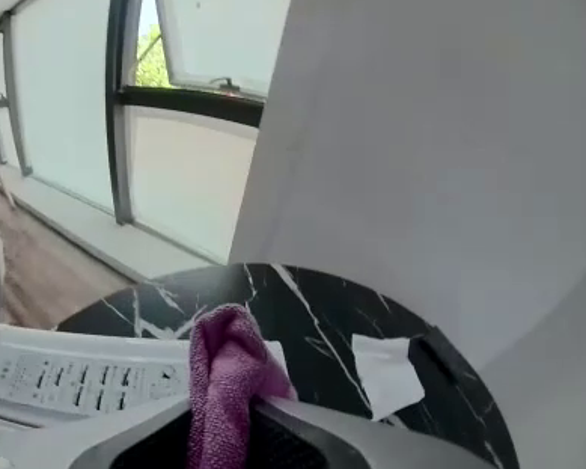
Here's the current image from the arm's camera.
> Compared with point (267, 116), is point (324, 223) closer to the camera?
No
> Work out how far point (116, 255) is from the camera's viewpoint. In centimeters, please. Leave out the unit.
106.0
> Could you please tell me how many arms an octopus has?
An octopus has eight arms.
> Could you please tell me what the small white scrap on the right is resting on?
The white scrap is resting on a round black tabletop with white veins.
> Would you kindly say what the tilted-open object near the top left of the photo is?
It is a window pane that has been opened, with greenery visible outside.
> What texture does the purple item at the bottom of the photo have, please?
Fuzzy, like towelling
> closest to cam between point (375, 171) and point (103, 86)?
point (375, 171)
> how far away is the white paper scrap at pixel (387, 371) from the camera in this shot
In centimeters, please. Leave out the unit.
28.3
